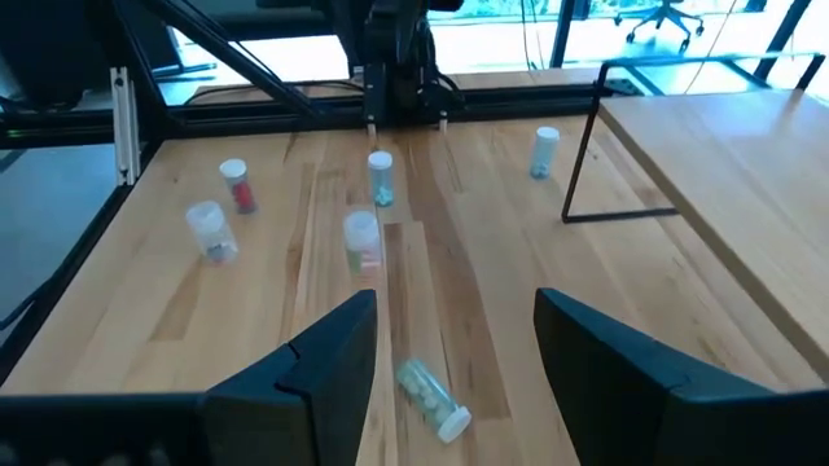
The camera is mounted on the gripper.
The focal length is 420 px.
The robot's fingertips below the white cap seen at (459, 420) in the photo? no
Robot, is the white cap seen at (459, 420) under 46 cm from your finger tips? yes
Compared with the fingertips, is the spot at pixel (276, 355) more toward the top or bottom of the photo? bottom
